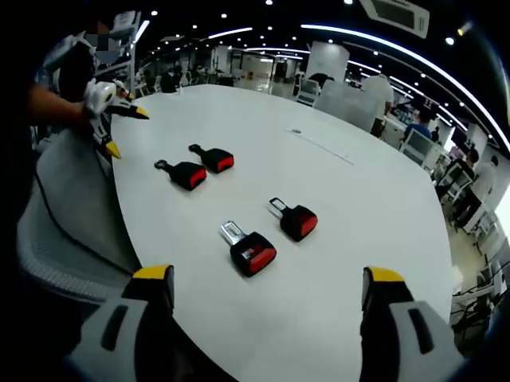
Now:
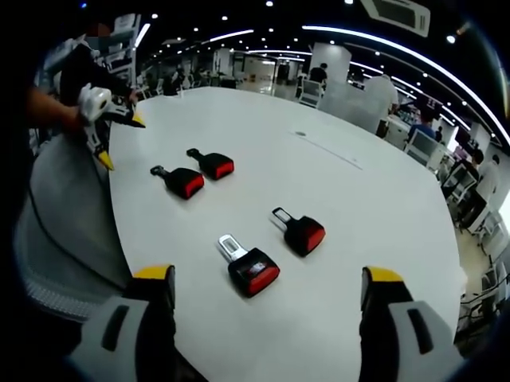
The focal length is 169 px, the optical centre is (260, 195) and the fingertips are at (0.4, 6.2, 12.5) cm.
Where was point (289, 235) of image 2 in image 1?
[284, 222]
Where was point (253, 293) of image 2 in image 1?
[253, 272]
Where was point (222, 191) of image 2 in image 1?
[223, 183]
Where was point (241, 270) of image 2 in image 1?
[241, 252]
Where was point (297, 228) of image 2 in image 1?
[292, 215]
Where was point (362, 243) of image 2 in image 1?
[354, 234]
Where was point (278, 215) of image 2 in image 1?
[275, 204]
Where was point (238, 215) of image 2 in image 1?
[238, 204]
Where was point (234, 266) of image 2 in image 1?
[235, 248]
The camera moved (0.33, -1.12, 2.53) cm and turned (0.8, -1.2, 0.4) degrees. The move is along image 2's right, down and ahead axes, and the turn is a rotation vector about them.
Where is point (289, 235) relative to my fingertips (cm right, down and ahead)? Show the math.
In image 1: (284, 222)
Lens distortion: small
With the camera's turn undone = (284, 222) rotated by (-0.8, 1.2, -0.4) degrees = (288, 224)
Parallax in y = 224 − 235 = -11 px
Pixels from centre = 224 − 195 = 29 px
Depth = (focal length × move down − pixels from centre × move ahead) / parallax = (169 × (-1.12) − 29 × 2.53) / (-11) = (-189.28 − 73.37) / (-11) = -262.65 / (-11) = 23.9 cm
Right of the camera ≈ 4.3 cm
Down from the camera ≈ 5.9 cm
From the fingertips = (right, down, depth) − fingertips = (4.3, 5.9, 23.9) − (0.4, 6.2, 12.5) = (3.9, -0.3, 11.4) cm
Between the fingers? no
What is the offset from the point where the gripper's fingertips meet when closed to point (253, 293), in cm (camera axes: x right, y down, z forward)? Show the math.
In image 1: (253, 272)
Lens distortion: too large to triangulate
Depth by eye ≈ 17.0 cm
Right of the camera ≈ -0.7 cm
Down from the camera ≈ 11.2 cm
From the fingertips = (right, down, depth) − fingertips = (-0.7, 11.2, 17.0) − (0.4, 6.2, 12.5) = (-1.1, 5.0, 4.5) cm
Between the fingers? no
